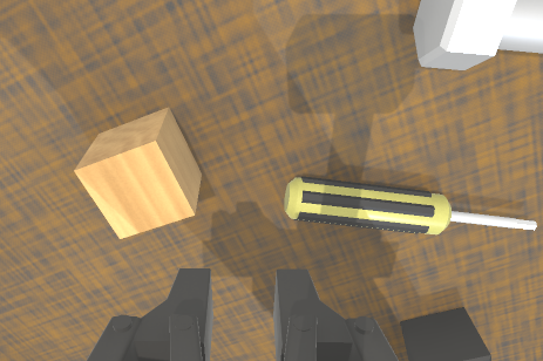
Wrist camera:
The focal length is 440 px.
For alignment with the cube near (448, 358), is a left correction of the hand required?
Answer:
no
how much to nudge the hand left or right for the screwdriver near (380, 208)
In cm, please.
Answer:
right: 6 cm
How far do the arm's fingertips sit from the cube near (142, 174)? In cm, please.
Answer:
roughly 6 cm
